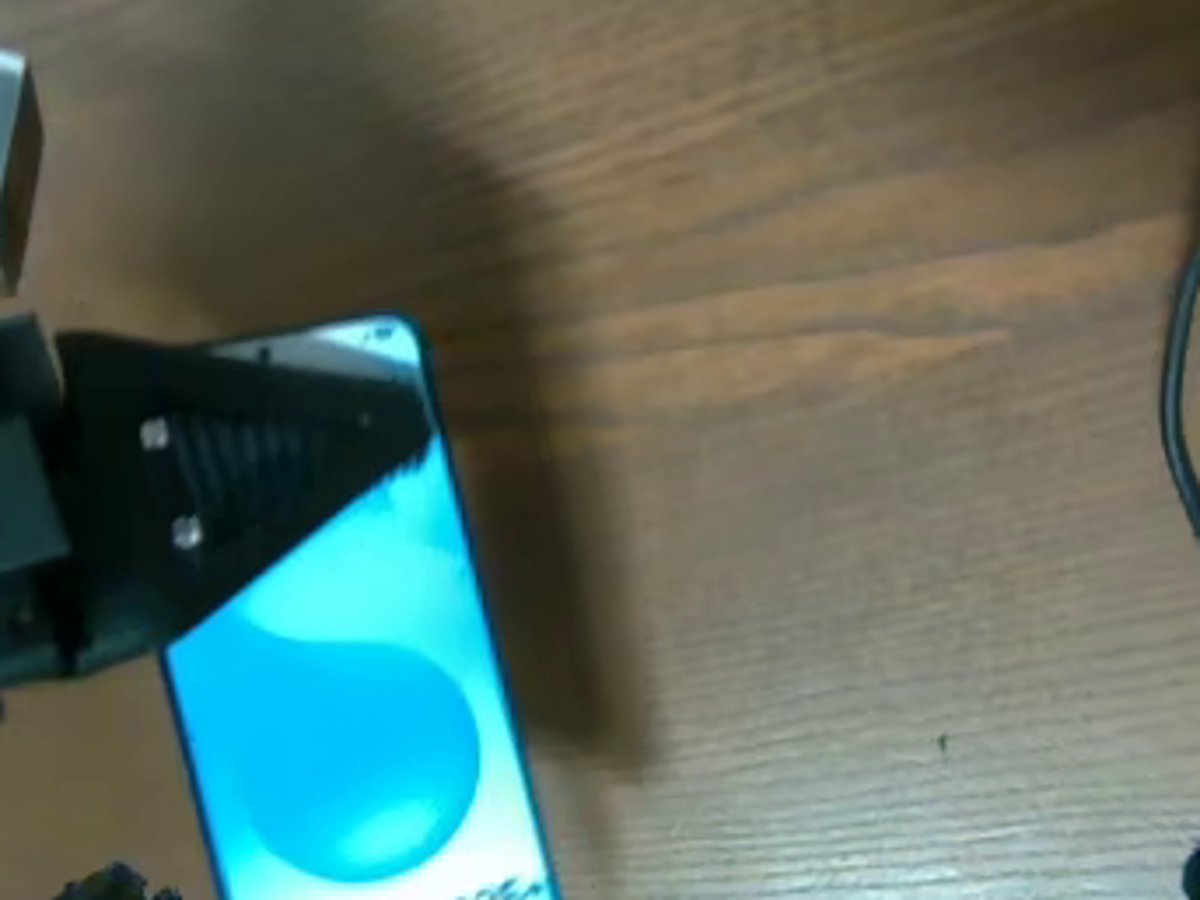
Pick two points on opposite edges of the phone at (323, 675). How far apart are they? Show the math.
True size: about 7.2 cm
Edges: (178, 711), (490, 634)
Size in pixels = sqrt((490 - 178)^2 + (711 - 634)^2) = 321 px
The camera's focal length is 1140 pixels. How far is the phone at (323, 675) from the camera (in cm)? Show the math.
Depth = focal length * true size / size in pixels = 1140 * 7.2 / 321 = 25.6 cm
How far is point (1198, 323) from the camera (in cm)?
27.7
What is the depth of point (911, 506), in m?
0.301
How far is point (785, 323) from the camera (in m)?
0.315
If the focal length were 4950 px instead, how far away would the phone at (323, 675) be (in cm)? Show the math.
Depth = focal length * true size / size in pixels = 4950 * 7.2 / 321 = 111.0 cm
